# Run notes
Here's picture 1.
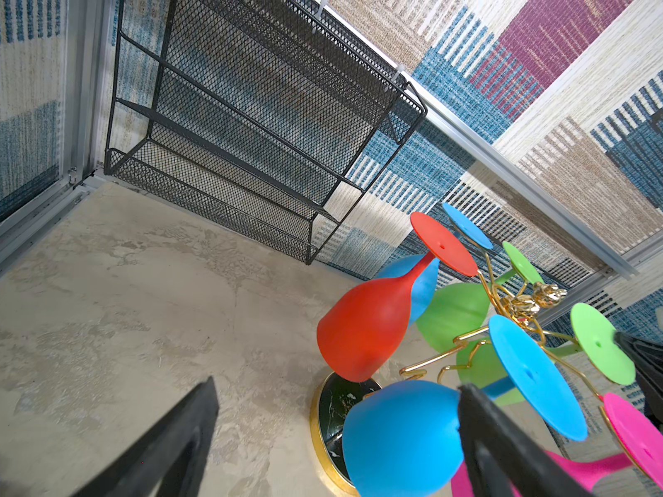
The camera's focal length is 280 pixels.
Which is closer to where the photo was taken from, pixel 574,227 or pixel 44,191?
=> I'd say pixel 44,191.
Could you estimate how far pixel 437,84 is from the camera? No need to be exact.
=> Estimated at 46 cm.
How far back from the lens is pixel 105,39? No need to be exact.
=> Somewhere near 39 cm.
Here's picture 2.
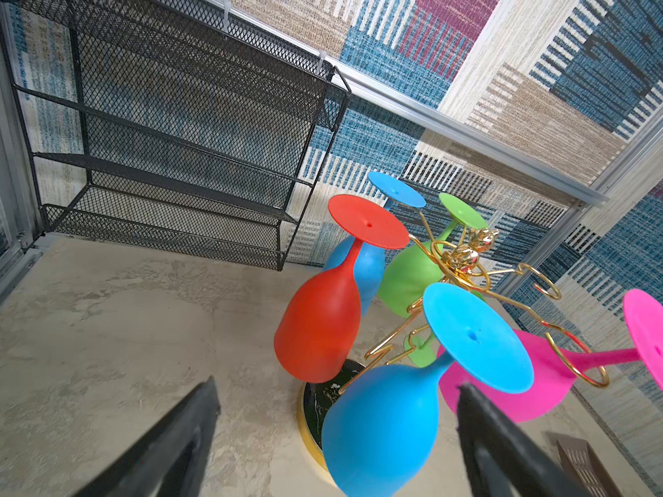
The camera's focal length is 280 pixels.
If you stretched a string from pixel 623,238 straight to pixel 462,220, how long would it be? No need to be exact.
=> roughly 67 cm
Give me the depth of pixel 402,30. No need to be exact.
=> That's 43 cm.
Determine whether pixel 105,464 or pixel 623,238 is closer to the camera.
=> Pixel 105,464, I think.
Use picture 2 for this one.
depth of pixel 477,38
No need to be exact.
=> Approximately 46 cm.
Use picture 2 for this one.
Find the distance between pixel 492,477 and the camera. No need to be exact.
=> Its depth is about 8 cm.
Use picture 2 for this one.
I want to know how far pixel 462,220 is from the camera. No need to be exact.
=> Pixel 462,220 sits about 34 cm away.
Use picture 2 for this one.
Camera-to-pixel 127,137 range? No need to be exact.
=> 45 cm, roughly.
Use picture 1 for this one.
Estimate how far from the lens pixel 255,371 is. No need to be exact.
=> Around 41 cm.
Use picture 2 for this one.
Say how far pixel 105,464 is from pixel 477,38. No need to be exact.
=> About 75 cm apart.
